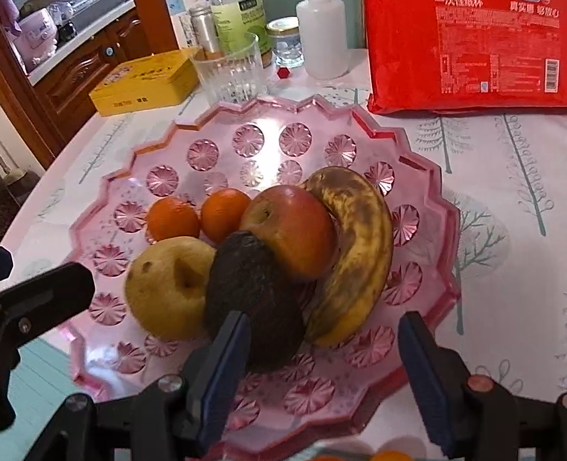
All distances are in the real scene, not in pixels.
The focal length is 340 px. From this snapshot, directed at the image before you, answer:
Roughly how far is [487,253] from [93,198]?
1.380 feet

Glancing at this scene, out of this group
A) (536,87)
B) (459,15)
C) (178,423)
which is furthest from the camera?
(536,87)

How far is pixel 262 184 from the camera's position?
0.291 m

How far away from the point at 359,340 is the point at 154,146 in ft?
0.768

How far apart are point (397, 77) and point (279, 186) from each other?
0.184 m

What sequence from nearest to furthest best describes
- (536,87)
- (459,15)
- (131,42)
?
(459,15)
(536,87)
(131,42)

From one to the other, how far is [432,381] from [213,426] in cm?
5.7

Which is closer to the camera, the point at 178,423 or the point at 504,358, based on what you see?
the point at 178,423

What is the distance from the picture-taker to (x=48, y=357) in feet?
0.815

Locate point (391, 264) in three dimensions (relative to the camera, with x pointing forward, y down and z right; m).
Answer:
(0.191, 0.020, 0.064)

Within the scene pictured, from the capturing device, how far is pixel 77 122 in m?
1.155

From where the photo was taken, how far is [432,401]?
7.3 cm

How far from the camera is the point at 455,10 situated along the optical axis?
0.243m

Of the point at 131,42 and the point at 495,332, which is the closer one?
the point at 495,332

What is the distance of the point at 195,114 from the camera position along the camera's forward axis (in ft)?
1.377

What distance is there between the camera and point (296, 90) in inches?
16.10

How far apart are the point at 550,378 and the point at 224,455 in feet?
0.709

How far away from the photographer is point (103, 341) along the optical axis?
0.192 meters

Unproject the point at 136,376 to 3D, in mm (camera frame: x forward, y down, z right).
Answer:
(180, 89, -94)

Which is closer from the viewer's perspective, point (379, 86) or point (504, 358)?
point (504, 358)

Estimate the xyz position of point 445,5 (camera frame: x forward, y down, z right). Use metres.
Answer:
(0.242, -0.221, 0.150)

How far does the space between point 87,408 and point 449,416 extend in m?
0.085

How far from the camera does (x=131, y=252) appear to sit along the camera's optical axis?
254 millimetres
